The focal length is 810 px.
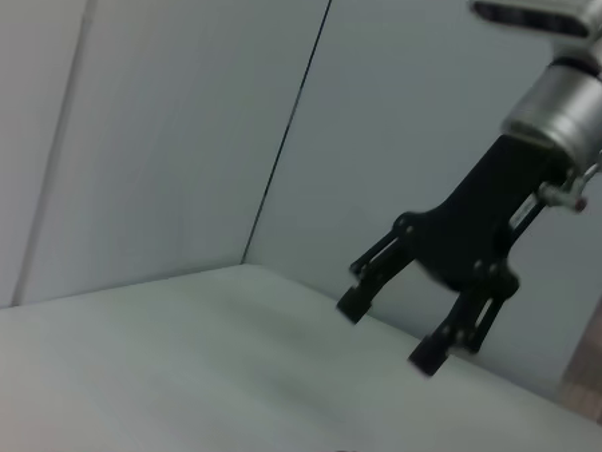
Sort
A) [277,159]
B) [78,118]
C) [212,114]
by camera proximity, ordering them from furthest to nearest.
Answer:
[277,159]
[212,114]
[78,118]

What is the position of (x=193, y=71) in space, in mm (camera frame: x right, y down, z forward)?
(-99, -142, 753)

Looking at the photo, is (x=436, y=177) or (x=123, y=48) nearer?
(x=123, y=48)

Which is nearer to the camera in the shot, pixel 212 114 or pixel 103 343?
pixel 103 343

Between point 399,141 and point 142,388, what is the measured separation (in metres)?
0.453

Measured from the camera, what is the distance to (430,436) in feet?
2.270

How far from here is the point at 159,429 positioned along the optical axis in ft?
1.803

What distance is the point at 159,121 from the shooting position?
737mm

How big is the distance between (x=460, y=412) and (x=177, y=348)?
27.6cm

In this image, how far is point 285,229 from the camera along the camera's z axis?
99.8 cm

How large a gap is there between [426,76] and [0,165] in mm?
489

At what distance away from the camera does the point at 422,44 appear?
0.901 m

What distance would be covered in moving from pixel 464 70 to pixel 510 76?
0.047 metres

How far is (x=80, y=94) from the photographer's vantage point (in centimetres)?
63.2

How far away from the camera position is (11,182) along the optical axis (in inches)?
23.72

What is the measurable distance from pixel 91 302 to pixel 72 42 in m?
0.242

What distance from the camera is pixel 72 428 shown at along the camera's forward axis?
514 mm

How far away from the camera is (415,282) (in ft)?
3.087

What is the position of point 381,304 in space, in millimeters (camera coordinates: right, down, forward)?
(95, 92, 962)

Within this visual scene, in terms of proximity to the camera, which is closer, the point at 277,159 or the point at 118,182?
the point at 118,182

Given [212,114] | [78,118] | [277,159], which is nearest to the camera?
[78,118]

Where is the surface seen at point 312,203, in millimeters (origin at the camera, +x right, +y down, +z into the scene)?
(14, -26, 980)

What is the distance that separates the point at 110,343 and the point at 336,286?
0.380 meters
